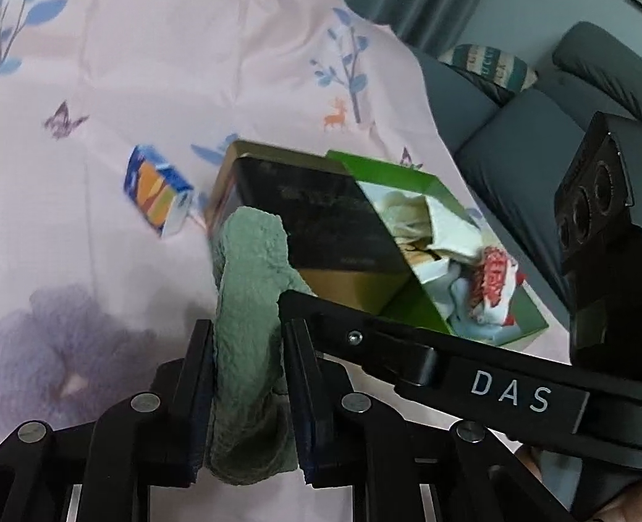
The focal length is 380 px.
[request] Say the depth of the surface at (29, 31).
[reply] Looks like 0.339 m.
[request] Would you say the surface at (15, 459) is behind the surface at (91, 243), depth-wise, from the camera's view? Return a boolean.
[reply] False
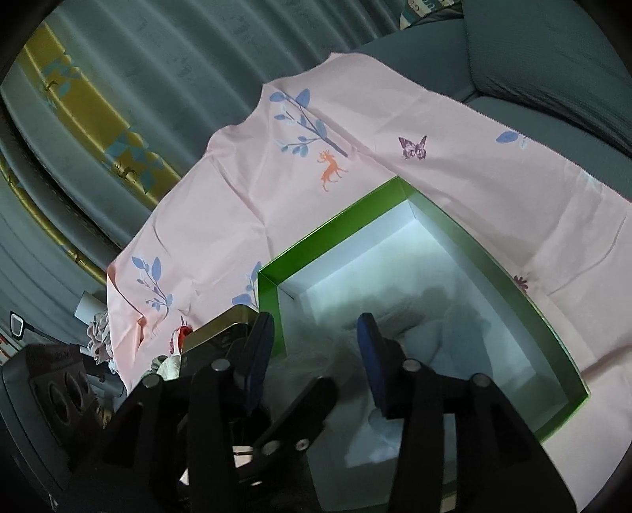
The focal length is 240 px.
[request] Say the depth of the surface at (469, 148).
[reply] Looks like 0.299 m.
[request] Would you say the surface at (300, 426) is behind the surface at (459, 88), depth-wise, from the camera's view? Return a boolean.
[reply] False
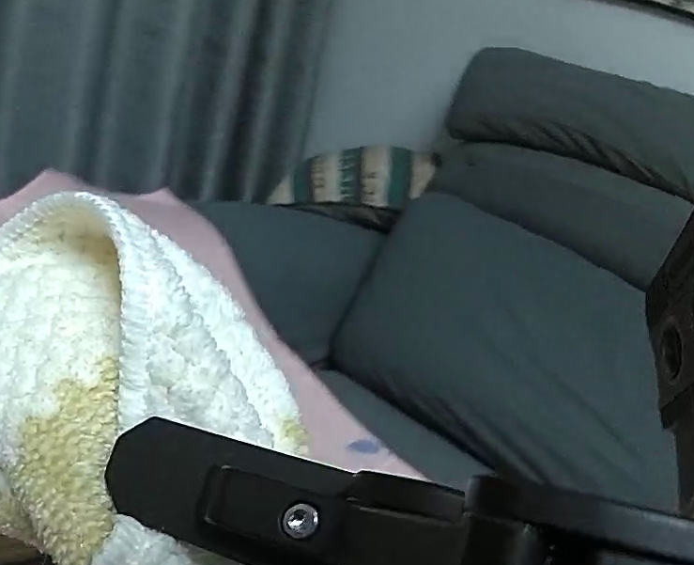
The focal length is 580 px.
[request] Say the depth of the surface at (632, 401).
[reply] Looks like 0.750 m.
[request] Would you say the surface at (491, 55) is behind the surface at (75, 108), depth-wise, from the camera's view? Return a boolean.
[reply] True
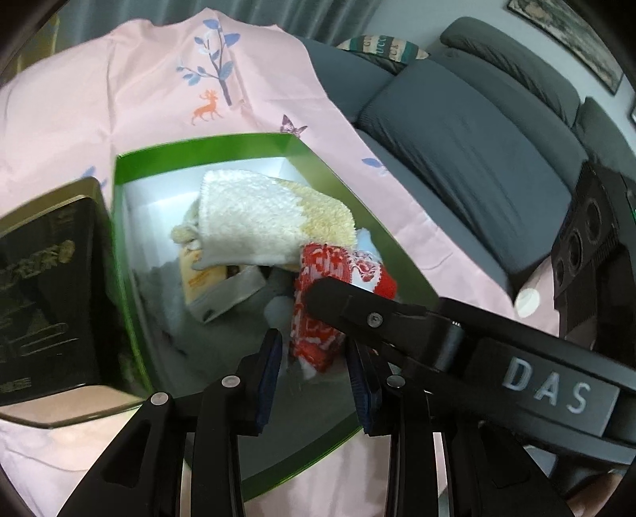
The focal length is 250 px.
[request] Say the depth of the surface at (311, 263).
[reply] Looks like 0.109 m.
[request] Would you say the surface at (222, 204) is behind the surface at (381, 473), depth-wise, from the camera's view? Return a boolean.
[reply] False
